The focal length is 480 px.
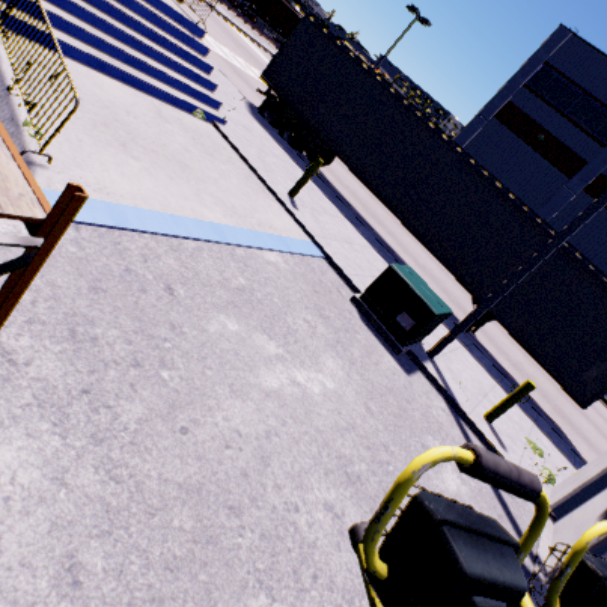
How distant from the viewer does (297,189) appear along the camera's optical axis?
1197 cm

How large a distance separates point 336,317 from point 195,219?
3062mm

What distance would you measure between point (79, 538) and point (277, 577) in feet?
5.34

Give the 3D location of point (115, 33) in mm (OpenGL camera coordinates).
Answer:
(-4064, 5859, -10116)

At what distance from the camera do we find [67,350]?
4.20m

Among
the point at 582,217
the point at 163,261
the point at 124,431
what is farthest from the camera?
the point at 582,217

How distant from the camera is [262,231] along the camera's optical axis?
9286mm

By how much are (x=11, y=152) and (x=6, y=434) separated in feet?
7.51

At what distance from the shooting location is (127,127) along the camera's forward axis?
27.6 ft

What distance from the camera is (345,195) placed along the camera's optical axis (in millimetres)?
19081

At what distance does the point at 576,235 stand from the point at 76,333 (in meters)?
33.5

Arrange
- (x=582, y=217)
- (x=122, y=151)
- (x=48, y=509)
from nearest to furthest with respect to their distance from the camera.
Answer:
(x=48, y=509), (x=122, y=151), (x=582, y=217)

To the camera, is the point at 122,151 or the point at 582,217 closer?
the point at 122,151

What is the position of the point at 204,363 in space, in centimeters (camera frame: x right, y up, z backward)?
(-107, -63, -531)

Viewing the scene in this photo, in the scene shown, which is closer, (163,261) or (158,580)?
(158,580)

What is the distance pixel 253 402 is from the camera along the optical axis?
5.42 metres

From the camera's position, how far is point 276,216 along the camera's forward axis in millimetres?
10525

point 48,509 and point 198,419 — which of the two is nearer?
point 48,509

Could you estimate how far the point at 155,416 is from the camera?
4352 mm

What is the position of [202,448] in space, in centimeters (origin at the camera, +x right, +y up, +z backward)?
(-90, -127, -446)

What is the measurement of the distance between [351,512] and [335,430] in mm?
1106

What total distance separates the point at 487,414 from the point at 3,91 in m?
9.74

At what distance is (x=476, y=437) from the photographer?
925 centimetres
